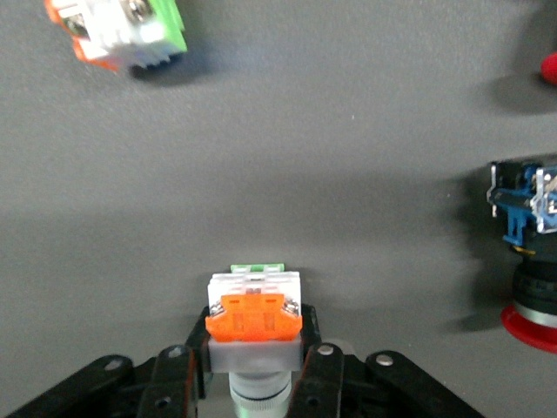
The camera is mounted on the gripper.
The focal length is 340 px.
**Question:** Find the distance between the spot at column 493, row 374 and the camera. Answer in a sentence.
**Answer:** I'd estimate 169 millimetres.

**Question:** How far is the spot at column 65, row 77 located from the spot at column 282, row 247? Answer in a sentence.
**Answer:** My estimate is 112 millimetres.

**Question:** Work out how far the spot at column 106, row 202 is from the camera's viewpoint. Answer in a sentence.
**Answer:** It's about 146 millimetres away.

